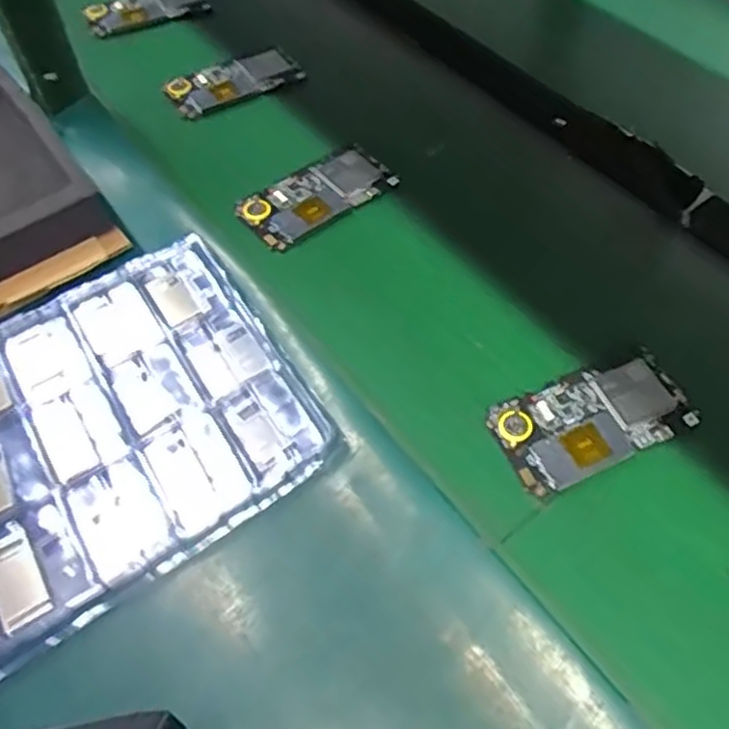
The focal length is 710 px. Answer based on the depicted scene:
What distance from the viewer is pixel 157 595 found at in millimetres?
406

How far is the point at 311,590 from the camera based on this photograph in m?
0.395

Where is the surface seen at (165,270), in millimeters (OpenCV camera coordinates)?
(-140, -68, 518)

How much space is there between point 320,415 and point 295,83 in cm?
38.1

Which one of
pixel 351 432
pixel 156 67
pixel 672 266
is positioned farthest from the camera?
pixel 156 67

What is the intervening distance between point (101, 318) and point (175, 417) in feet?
0.339

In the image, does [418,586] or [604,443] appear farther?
[604,443]

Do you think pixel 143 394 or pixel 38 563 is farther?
pixel 143 394

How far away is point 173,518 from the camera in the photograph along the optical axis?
414mm

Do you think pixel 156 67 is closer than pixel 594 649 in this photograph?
No

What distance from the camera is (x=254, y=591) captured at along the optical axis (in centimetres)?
40.0

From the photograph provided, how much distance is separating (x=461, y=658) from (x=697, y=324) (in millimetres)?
378

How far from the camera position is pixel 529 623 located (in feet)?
1.213

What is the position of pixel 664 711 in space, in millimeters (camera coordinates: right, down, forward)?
(145, 166, 344)

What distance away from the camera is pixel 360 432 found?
441mm

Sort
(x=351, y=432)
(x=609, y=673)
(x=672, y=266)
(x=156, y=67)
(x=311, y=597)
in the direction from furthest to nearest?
(x=156, y=67) > (x=672, y=266) > (x=351, y=432) > (x=311, y=597) > (x=609, y=673)

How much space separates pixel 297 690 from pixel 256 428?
0.476ft

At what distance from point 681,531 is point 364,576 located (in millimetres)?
181

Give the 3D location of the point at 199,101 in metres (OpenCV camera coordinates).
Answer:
(-0.151, -0.242, 0.648)

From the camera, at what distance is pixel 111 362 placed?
48.0 centimetres

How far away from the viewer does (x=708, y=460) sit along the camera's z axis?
24.27 inches

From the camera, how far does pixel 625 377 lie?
451mm

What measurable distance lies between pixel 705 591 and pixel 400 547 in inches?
6.59
